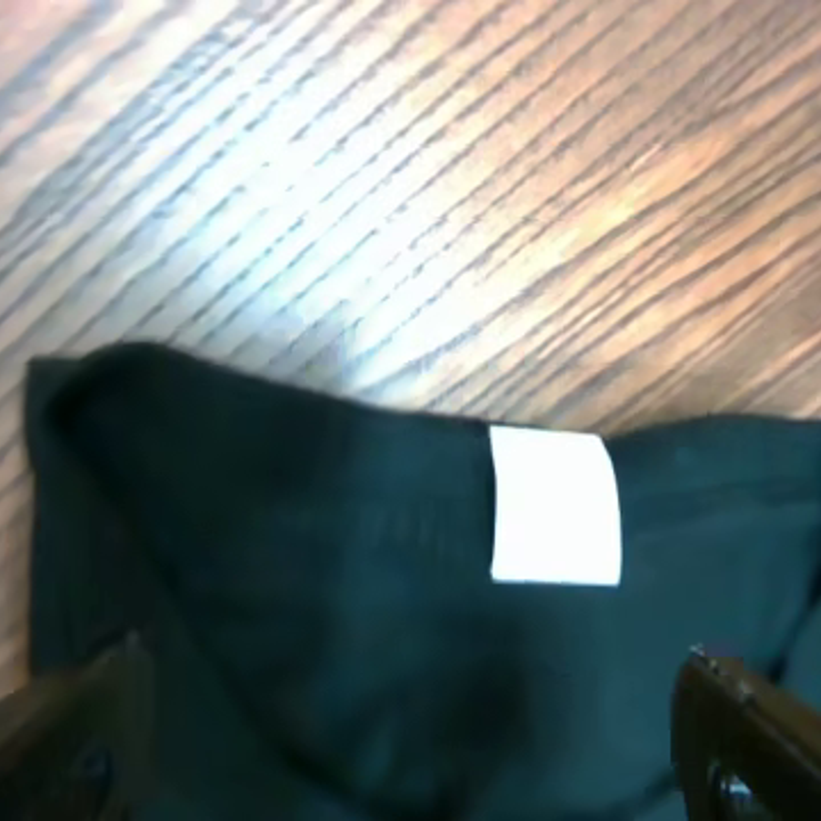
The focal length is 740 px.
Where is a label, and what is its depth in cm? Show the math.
Pixel: (553, 507)
Endpoints: (555, 432), (555, 582)
Size in pixels = 582 - 432 = 150 px
Physical size: about 3.8 cm
Depth = focal length * physical size / size in pixels = 740 * 3.8 / 150 = 18.7 cm
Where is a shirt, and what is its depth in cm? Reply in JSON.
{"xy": [327, 596], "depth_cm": 17.7}
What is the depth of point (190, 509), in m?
0.171
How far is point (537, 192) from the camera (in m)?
0.194
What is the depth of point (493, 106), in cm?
19.1
